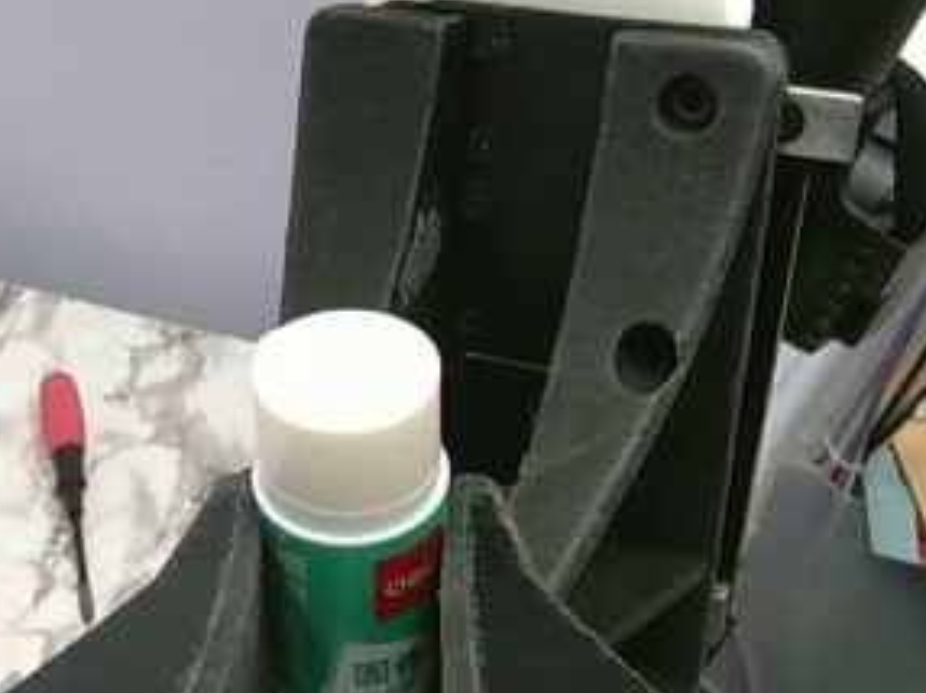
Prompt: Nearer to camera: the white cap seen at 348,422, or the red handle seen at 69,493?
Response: white cap

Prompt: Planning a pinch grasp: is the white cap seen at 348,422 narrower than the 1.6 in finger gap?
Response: yes

